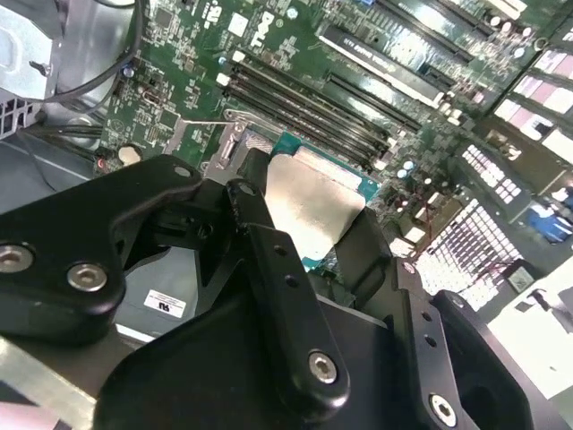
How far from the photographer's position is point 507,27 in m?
0.254

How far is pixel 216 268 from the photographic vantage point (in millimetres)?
103

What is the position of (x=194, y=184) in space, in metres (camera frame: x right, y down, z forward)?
(-0.027, -0.009, 0.105)

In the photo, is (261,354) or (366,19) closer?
(261,354)

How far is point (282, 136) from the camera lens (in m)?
0.133

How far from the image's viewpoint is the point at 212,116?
1.018 feet

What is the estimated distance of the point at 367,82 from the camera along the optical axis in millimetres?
288

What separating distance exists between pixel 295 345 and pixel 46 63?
23.9 cm

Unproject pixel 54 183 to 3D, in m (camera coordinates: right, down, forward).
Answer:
(-0.208, -0.027, 0.316)

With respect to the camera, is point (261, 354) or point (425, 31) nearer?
point (261, 354)

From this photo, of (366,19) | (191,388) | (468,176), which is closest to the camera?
(191,388)

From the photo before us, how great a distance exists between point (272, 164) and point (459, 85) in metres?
0.225

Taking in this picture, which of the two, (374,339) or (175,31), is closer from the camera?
(374,339)

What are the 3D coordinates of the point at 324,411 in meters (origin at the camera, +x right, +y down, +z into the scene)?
(0.006, 0.032, 0.057)

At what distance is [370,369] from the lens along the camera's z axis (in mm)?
76

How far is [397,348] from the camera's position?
0.084m

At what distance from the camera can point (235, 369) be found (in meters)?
0.063

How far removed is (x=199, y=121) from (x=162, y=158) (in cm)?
21.7

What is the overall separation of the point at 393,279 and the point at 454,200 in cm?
24.1

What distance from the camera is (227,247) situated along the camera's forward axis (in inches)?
4.00

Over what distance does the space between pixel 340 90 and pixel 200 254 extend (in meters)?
0.226

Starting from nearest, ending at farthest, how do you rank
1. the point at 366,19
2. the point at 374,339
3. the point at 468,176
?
the point at 374,339
the point at 366,19
the point at 468,176

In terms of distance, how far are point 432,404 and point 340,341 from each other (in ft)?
0.071
